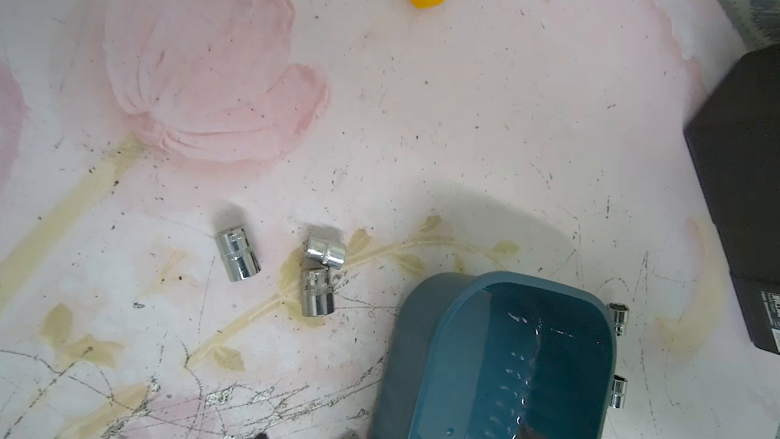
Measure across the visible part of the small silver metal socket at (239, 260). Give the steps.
True span ≈ 2.6 cm
Opposite edges: (228, 229), (246, 277)
Apparent span = √((246 − 228)² + (277 − 229)²) = 51 px
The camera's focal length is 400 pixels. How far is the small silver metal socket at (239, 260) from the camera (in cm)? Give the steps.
Distance = focal length × true span ÷ apparent span = 400 × 2.6 ÷ 51 = 20.4 cm
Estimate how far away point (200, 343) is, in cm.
22.2
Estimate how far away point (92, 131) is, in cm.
19.2
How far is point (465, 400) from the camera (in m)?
0.310
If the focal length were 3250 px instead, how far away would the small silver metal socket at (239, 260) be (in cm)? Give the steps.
Distance = focal length × true span ÷ apparent span = 3250 × 2.6 ÷ 51 = 165.7 cm
